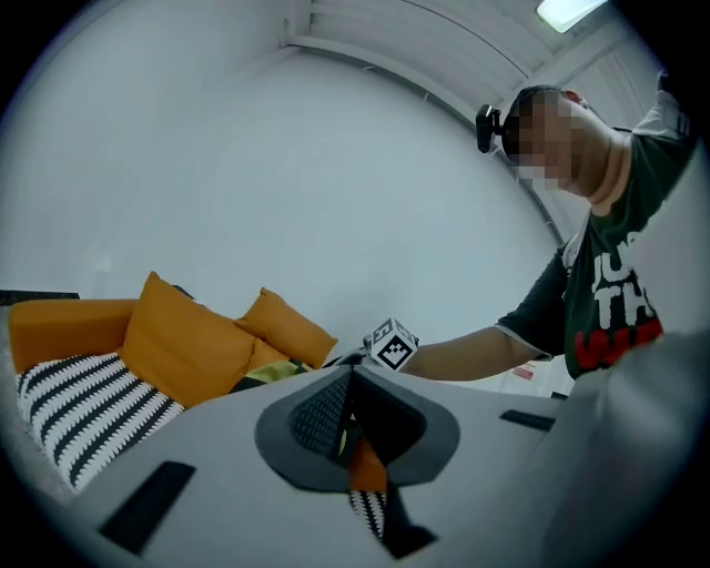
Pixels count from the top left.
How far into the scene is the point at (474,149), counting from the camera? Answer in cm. 92.1 centimetres
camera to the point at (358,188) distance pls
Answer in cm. 77.6 centimetres
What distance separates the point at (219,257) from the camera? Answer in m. 0.653 metres
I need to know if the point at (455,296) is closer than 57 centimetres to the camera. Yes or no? no
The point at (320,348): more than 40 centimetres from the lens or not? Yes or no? yes
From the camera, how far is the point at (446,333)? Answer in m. 0.861 metres
